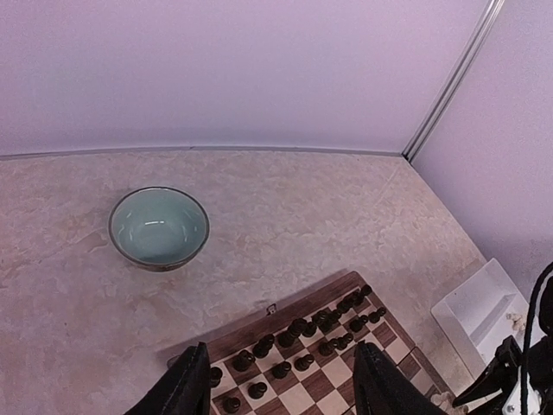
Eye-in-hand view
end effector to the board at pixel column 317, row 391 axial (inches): 4.3
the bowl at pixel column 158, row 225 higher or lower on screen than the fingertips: higher
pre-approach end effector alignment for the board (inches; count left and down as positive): [-1.7, +8.6]
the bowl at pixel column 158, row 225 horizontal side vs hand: left
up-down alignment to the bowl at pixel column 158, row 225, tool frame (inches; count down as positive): +3.8
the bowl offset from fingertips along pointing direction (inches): 10.4
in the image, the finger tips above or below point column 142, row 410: above
